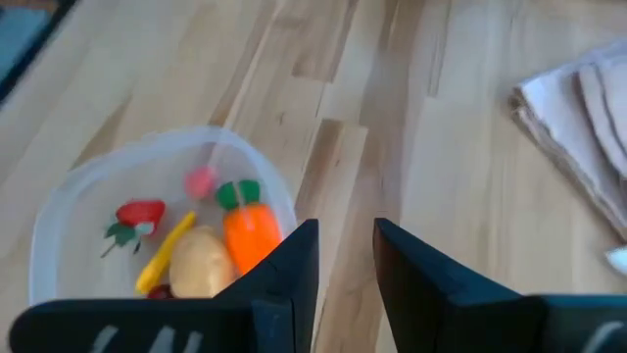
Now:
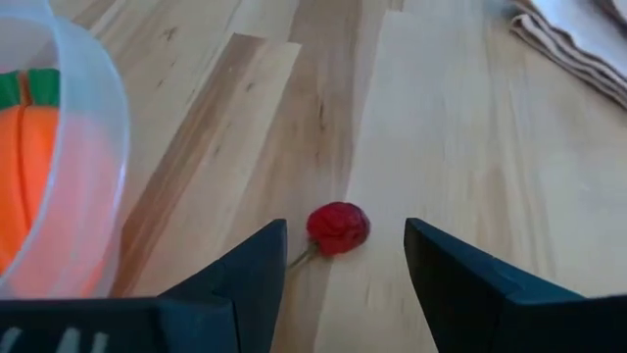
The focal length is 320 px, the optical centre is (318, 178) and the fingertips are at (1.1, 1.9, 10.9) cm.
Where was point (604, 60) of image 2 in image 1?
[569, 151]
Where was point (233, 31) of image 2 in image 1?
[322, 116]
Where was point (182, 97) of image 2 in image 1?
[297, 171]
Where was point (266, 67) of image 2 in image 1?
[346, 147]
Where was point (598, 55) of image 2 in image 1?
[566, 147]
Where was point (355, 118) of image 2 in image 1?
[402, 188]
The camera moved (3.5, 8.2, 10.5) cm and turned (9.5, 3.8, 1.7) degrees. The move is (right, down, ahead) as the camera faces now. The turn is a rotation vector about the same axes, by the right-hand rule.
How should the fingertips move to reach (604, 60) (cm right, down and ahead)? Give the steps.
Same point in image 1: (569, 151)
Lens distortion: small
Without the rotation = (569, 151) rotated by (-9.5, -3.8, -1.7) degrees = (536, 197)
Shift in y = 197 − 60 = 137 px
Pixels from centre = 197 − 178 = 19 px
Depth = (focal length × move down − pixels from centre × move ahead) / shift = (320 × 8.2 − 19 × 10.5) / 137 = (2624 − 199.5) / 137 = 2424.5 / 137 = 17.7 cm
Right of the camera ≈ 16.0 cm
Down from the camera ≈ -6.6 cm
From the fingertips = (right, down, depth) − fingertips = (16.0, -6.6, 17.7) − (1.1, 1.9, 10.9) = (14.9, -8.5, 6.8) cm
Between the fingers? no
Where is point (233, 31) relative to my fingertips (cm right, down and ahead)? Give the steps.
Same point in image 1: (322, 116)
Lens distortion: small
Without the rotation = (322, 116) rotated by (-9.5, -3.8, -1.7) degrees = (300, 170)
Shift in y = 170 − 31 = 139 px
Pixels from centre = 170 − 178 = -8 px
Depth = (focal length × move down − pixels from centre × move ahead) / shift = (320 × 8.2 − (-8) × 10.5) / 139 = (2624 − (-84)) / 139 = 2708 / 139 = 19.5 cm
Right of the camera = (x − centre x) × depth / focal length = (233 − 318) × 19.5 / 320 = -5.2 cm
Down from the camera = (y − centre y) × depth / focal length = (31 − 178) × 19.5 / 320 = -9.0 cm
From the fingertips = (right, down, depth) − fingertips = (-5.2, -9.0, 19.5) − (1.1, 1.9, 10.9) = (-6.3, -10.9, 8.6) cm
Between the fingers? no
